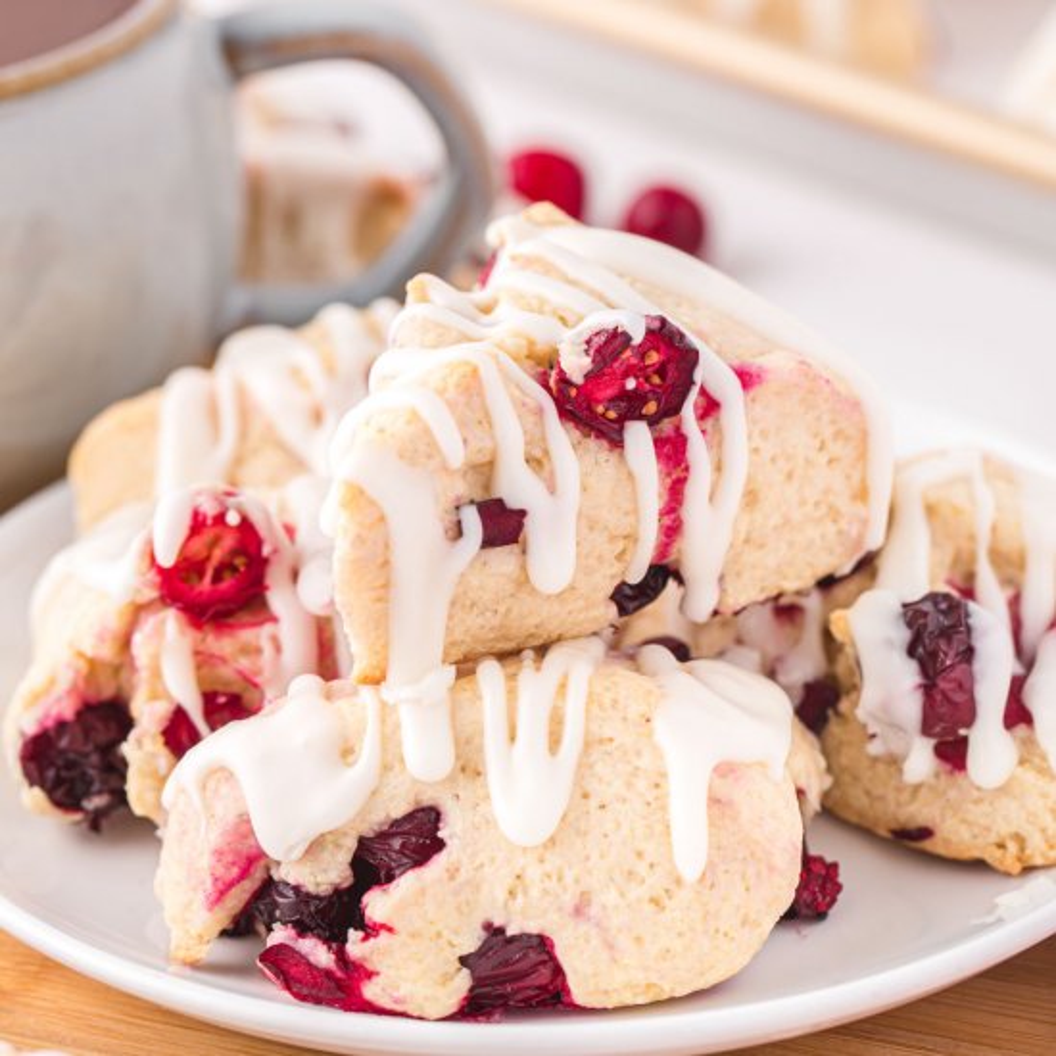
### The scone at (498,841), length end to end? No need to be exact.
7 centimetres.

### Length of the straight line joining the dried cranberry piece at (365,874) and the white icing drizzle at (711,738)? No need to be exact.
4 centimetres.

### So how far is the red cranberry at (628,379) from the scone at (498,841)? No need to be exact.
5 centimetres.

